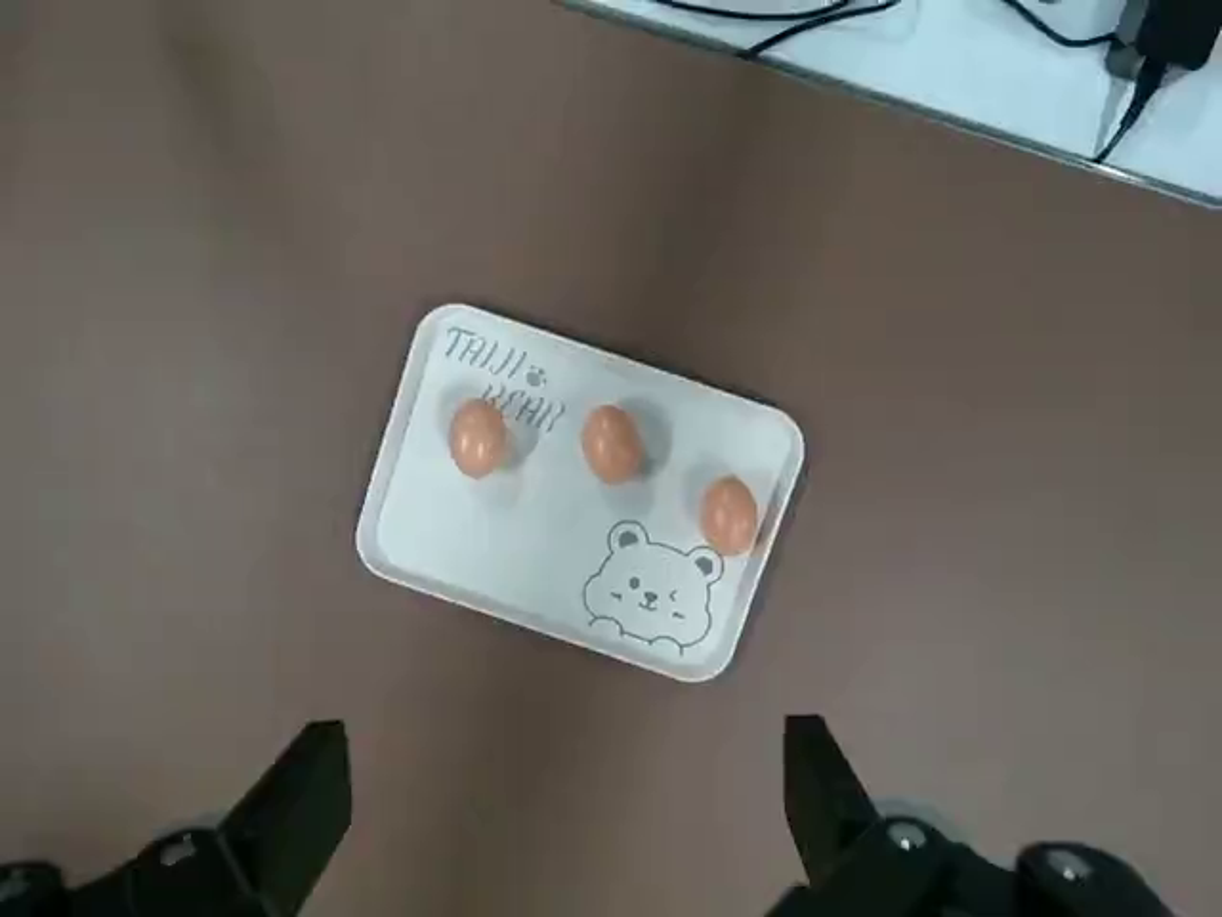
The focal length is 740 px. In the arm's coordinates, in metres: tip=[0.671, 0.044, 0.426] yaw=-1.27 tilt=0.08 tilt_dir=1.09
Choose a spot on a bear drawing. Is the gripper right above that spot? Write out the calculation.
Bear drawing: pixel (652, 587)
Where the gripper would land: (634, 499)
Offset right in the image ≈ 0.013 m
Offset up in the image ≈ -0.070 m
Image right, in the arm's axes = (cos(yaw), sin(yaw)) = (cos(-1.27), sin(-1.27)) = (0.296, -0.955)
Image up, in the arm's axes = (-sin(yaw), cos(yaw)) = (0.955, 0.296)
Move = offset right * image right + offset up * image up = 0.013 * (0.296, -0.955) + (-0.070) * (0.955, 0.296) = (-0.063, -0.033) m
New position = tip + move = (0.671, 0.044) + (-0.063, -0.033) = (0.608, 0.011) m
Length of the move = sqrt((-0.063)^2 + (-0.033)^2) = 0.071 m
Lined up (within 0.02 m)? 0.071 >= 0.02, so no
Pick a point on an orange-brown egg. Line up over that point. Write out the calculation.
Orange-brown egg: pixel (478, 428)
Where the gripper would land: (634, 499)
Offset right in the image ≈ -0.113 m
Offset up in the image ≈ 0.056 m
Image right, in the arm's axes = (cos(yaw), sin(yaw)) = (cos(-1.27), sin(-1.27)) = (0.296, -0.955)
Image up, in the arm's axes = (-sin(yaw), cos(yaw)) = (0.955, 0.296)
Move = offset right * image right + offset up * image up = -0.113 * (0.296, -0.955) + 0.056 * (0.955, 0.296) = (0.020, 0.124) m
New position = tip + move = (0.671, 0.044) + (0.020, 0.124) = (0.691, 0.168) m
Length of the move = sqrt(0.020^2 + 0.124^2) = 0.126 m
Lined up already (within 0.02 m)? 0.126 >= 0.02, so no
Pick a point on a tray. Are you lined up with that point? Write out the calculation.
Tray: pixel (527, 545)
Where the gripper would land: (634, 499)
Offset right in the image ≈ -0.085 m
Offset up in the image ≈ -0.037 m
Image right, in the arm's axes = (cos(yaw), sin(yaw)) = (cos(-1.27), sin(-1.27)) = (0.296, -0.955)
Image up, in the arm's axes = (-sin(yaw), cos(yaw)) = (0.955, 0.296)
Move = offset right * image right + offset up * image up = -0.085 * (0.296, -0.955) + (-0.037) * (0.955, 0.296) = (-0.060, 0.070) m
New position = tip + move = (0.671, 0.044) + (-0.060, 0.070) = (0.611, 0.114) m
Length of the move = sqrt((-0.060)^2 + 0.070^2) = 0.092 m
Lined up (within 0.02 m)? 0.092 >= 0.02, so no
